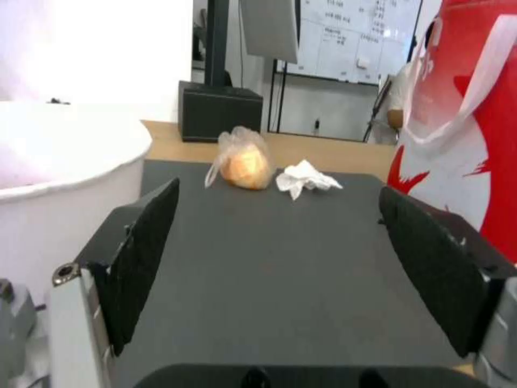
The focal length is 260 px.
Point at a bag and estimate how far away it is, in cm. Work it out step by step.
Position in the image: (243, 160)
Edge pixels: (239, 186), (242, 126)
Size in the image = sqrt((242 - 239)**2 + (186 - 126)**2) = 60 px
Actual size ~ 11.0 cm
Distance = focal length * actual size / size in the image = 260 * 11.0 / 60 = 47.7 cm
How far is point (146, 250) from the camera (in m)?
0.096
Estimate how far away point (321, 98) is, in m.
3.267
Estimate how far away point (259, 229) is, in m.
0.378
